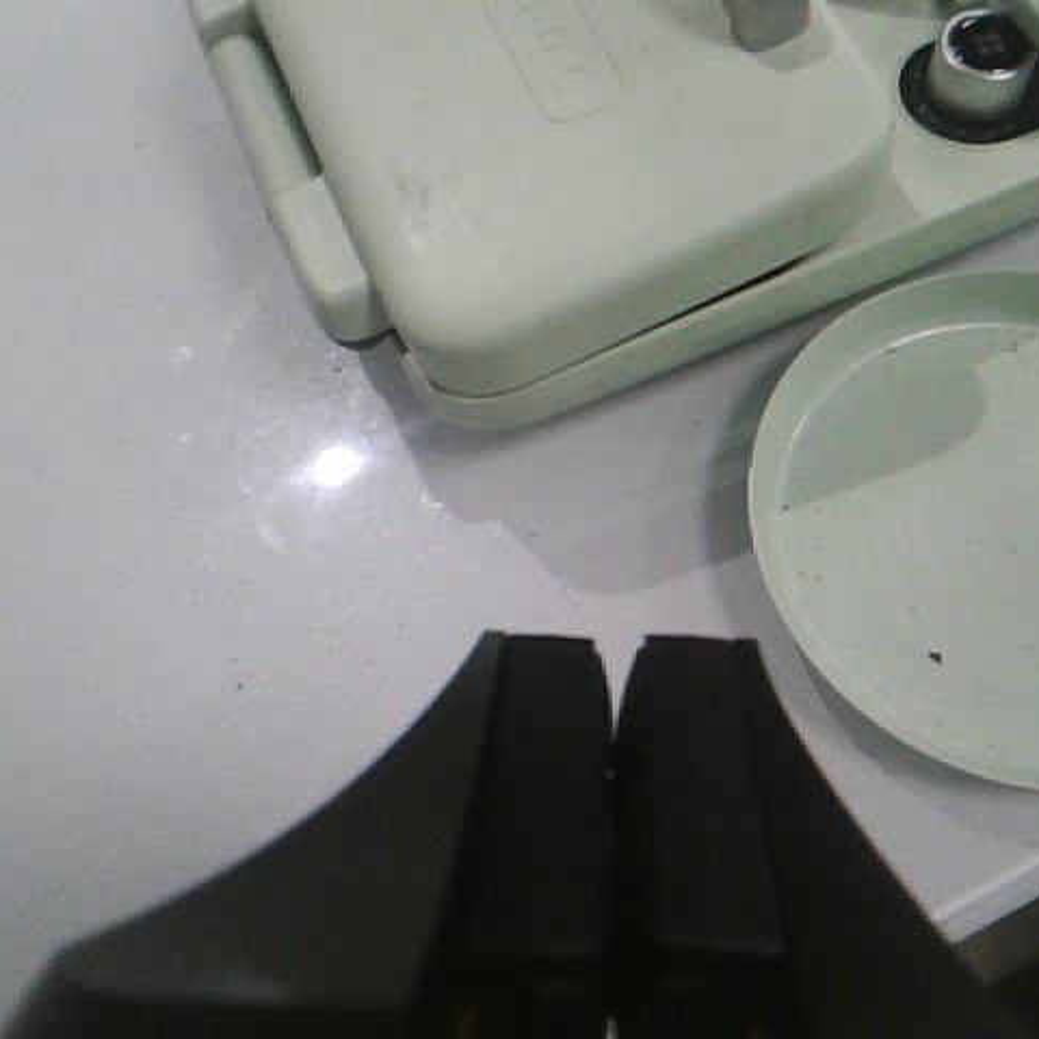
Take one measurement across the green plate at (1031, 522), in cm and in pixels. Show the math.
Real span ≈ 18.3 cm
Edge pixels: (1030, 273), (1030, 788)
Span in the image = 788 − 273 = 515 px
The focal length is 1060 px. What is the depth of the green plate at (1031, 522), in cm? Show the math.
Distance from the camera = focal length × real span ÷ span in the image = 1060 × 18.3 ÷ 515 = 37.7 cm
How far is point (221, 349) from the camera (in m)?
0.418
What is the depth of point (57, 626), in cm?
37.2
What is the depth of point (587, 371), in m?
0.342
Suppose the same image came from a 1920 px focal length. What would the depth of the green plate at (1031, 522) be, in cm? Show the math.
Distance from the camera = focal length × real span ÷ span in the image = 1920 × 18.3 ÷ 515 = 68.2 cm
